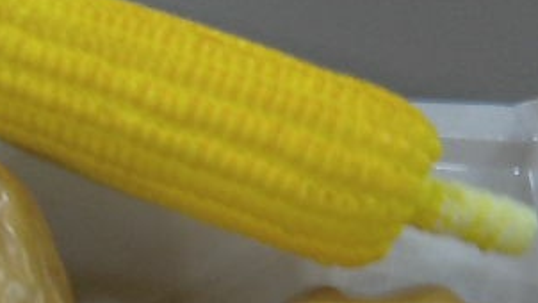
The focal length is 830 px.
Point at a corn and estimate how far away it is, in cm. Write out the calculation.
Position in the image: (296, 155)
Endpoints: (119, 188), (178, 16)
Size in the image = √((178 - 119)² + (188 - 16)²) = 182 px
Real size ≈ 4.6 cm
Distance from the camera = focal length × real size / size in the image = 830 × 4.6 / 182 = 21.0 cm
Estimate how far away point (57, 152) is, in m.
0.210
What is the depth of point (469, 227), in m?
0.216
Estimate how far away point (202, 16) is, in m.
0.312
